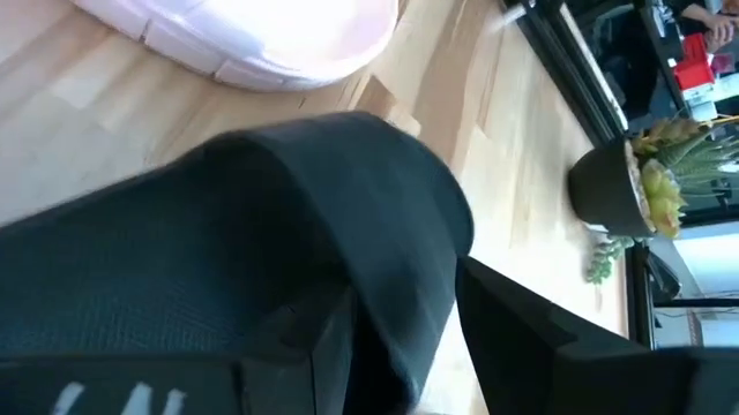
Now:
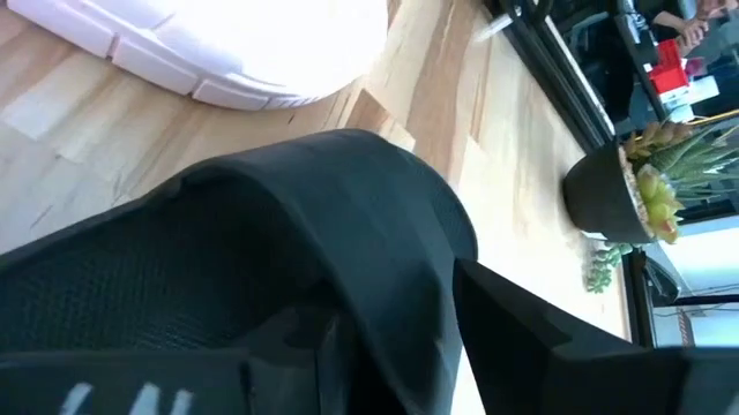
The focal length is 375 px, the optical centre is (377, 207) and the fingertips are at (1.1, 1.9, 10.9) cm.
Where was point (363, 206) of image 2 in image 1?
[367, 185]
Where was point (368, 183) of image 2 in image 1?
[370, 162]
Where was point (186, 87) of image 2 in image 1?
[210, 68]
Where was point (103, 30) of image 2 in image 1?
[138, 14]
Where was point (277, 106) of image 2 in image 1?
[291, 88]
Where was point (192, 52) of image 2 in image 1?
[215, 35]
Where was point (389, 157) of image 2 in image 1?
[392, 138]
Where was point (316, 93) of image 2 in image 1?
[328, 78]
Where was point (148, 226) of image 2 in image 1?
[174, 191]
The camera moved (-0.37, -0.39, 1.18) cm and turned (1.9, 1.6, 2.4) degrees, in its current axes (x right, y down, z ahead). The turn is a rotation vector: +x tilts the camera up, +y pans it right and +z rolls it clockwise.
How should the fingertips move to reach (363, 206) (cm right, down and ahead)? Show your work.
Same point in image 1: (367, 185)
Lens distortion: small
With the camera's turn undone = (367, 185) rotated by (-1.9, -1.6, -2.4) degrees = (356, 198)
Parallax in y = 198 − 206 = -8 px, too small to triangulate
Depth by eye ≈ 9.4 cm
Right of the camera = (x − centre x) × depth ÷ focal length = (363 − 377) × 9.4 ÷ 375 = -0.4 cm
Down from the camera = (y − centre y) × depth ÷ focal length = (206 − 207) × 9.4 ÷ 375 = 0.0 cm
From the fingertips = (right, down, depth) − fingertips = (-0.4, 0.0, 9.4) − (1.1, 1.9, 10.9) = (-1.5, -1.9, -1.5) cm
Between the fingers? no
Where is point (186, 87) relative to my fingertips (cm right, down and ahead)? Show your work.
Same point in image 1: (210, 68)
Lens distortion: small
With the camera's turn undone = (210, 68) rotated by (-1.9, -1.6, -2.4) degrees = (194, 88)
Parallax in x = 194 − 186 = 8 px, too small to triangulate
Depth by eye ≈ 12.3 cm
Right of the camera = (x − centre x) × depth ÷ focal length = (186 − 377) × 12.3 ÷ 375 = -6.3 cm
Down from the camera = (y − centre y) × depth ÷ focal length = (87 − 207) × 12.3 ÷ 375 = -3.9 cm
From the fingertips = (right, down, depth) − fingertips = (-6.3, -3.9, 12.3) − (1.1, 1.9, 10.9) = (-7.4, -5.8, 1.4) cm
Between the fingers? no
